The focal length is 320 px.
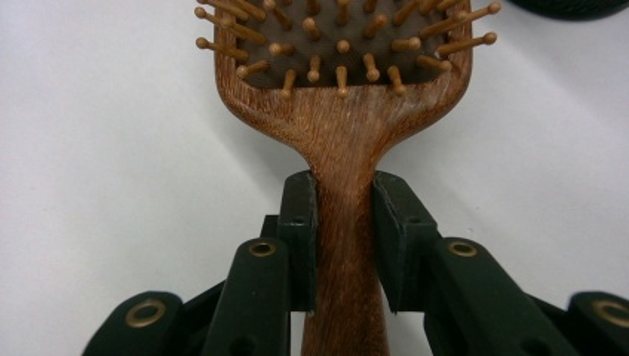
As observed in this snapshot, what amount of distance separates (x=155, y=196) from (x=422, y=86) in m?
0.111

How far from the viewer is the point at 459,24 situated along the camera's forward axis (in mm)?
82

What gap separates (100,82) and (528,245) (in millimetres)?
199

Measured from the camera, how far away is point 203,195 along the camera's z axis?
13.3 cm

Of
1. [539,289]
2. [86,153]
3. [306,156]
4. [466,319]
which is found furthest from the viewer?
[86,153]

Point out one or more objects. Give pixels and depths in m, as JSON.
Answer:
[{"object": "reddish-brown handle", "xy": [344, 223], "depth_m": 0.085}]

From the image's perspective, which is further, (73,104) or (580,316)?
(73,104)

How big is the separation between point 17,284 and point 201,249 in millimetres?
72

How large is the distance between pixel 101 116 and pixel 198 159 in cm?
5.1

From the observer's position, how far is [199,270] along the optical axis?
0.125 meters

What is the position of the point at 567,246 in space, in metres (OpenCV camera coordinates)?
(0.098, 0.027, 0.123)

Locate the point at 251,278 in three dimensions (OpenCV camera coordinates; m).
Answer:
(-0.011, 0.018, 0.058)

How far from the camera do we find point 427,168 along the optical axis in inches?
5.28

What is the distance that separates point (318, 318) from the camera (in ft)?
0.258

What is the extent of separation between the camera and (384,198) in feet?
0.263

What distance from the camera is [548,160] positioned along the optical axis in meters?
0.133

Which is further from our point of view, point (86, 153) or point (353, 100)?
point (86, 153)

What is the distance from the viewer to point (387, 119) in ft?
0.293
